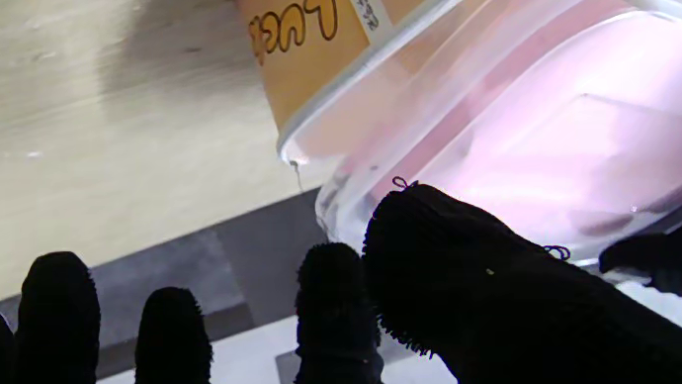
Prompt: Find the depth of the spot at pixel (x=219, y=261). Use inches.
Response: 18.1 in

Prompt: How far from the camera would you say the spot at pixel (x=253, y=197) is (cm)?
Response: 43.8 cm

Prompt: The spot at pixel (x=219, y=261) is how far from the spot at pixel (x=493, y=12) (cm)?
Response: 37.2 cm

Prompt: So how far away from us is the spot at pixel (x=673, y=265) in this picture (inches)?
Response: 10.1 in

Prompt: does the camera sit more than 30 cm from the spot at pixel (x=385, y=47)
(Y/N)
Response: N

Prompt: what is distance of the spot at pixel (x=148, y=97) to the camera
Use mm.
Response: 208 mm

